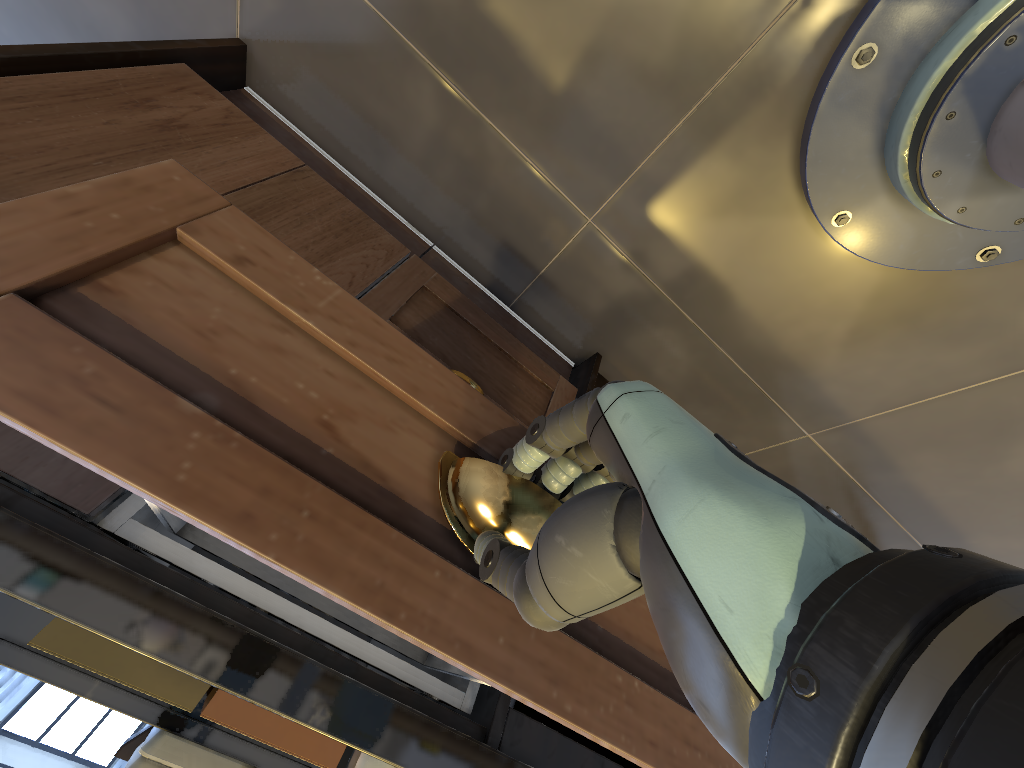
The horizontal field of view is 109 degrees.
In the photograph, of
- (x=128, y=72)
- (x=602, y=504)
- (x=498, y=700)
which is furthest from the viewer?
(x=128, y=72)

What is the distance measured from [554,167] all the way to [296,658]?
2.814 feet

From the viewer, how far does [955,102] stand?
1.385 feet

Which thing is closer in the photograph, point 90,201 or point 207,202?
point 90,201

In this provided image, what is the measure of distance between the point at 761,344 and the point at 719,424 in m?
0.28

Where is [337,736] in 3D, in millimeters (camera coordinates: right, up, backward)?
(-172, -348, -360)

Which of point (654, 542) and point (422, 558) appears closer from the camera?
point (654, 542)

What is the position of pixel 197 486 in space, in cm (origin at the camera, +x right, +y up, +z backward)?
(-11.5, -3.8, -13.3)

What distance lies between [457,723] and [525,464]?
47.8cm

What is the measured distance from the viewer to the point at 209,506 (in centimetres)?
13.3

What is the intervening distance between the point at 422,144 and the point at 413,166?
0.06 m

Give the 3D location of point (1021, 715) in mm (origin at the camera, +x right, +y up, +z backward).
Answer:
(50, -33, -36)

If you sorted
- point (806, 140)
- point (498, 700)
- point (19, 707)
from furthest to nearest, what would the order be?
point (19, 707) > point (806, 140) > point (498, 700)

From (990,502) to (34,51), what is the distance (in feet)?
6.81

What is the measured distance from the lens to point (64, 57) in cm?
54.8

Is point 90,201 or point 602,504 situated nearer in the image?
point 602,504

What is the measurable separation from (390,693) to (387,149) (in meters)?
0.99

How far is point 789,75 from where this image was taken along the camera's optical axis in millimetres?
545

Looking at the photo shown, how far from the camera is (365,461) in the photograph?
0.584 feet

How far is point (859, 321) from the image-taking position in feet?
2.42

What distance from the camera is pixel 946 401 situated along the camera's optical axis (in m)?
0.79

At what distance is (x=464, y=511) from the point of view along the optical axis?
178 millimetres

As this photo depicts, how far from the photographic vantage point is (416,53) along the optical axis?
68.2 cm
